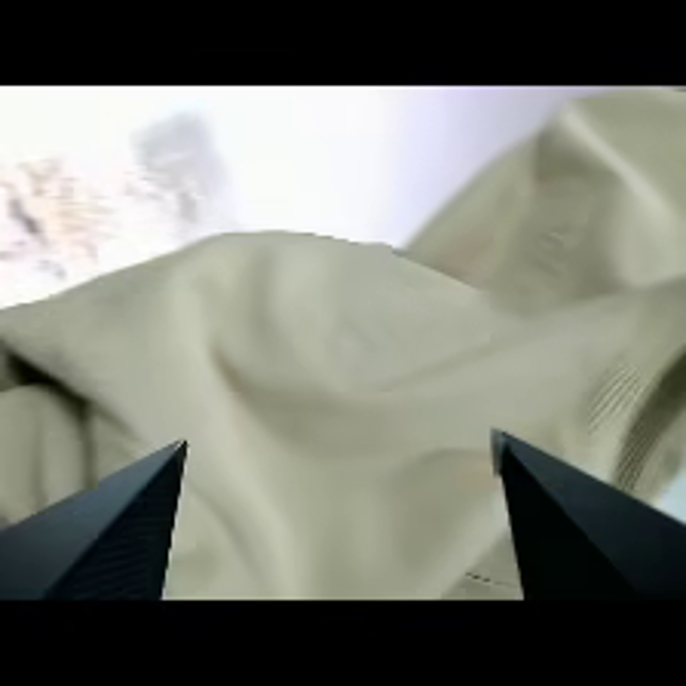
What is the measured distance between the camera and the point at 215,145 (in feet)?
1.58

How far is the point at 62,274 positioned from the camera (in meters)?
0.43

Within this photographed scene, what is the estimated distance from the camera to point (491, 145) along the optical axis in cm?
55.6

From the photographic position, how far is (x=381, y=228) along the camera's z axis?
51.8 centimetres

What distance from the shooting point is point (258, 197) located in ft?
1.61

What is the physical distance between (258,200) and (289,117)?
0.06 m

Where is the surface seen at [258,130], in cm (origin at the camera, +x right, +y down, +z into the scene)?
(-4.1, -15.0, 49.2)

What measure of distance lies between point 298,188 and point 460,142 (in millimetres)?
136

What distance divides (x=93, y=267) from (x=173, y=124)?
10.8cm

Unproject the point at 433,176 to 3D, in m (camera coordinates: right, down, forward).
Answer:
(0.083, -0.131, 0.539)

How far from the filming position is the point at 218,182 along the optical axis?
47.9 cm

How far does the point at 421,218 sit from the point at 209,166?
155 millimetres

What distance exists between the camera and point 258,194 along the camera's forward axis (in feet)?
1.61

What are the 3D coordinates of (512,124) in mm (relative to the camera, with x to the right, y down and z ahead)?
(149, -178, 567)

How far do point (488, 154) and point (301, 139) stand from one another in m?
0.15

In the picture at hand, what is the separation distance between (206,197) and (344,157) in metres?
0.10

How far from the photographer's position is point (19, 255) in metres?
0.42

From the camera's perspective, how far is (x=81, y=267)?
43.7 cm
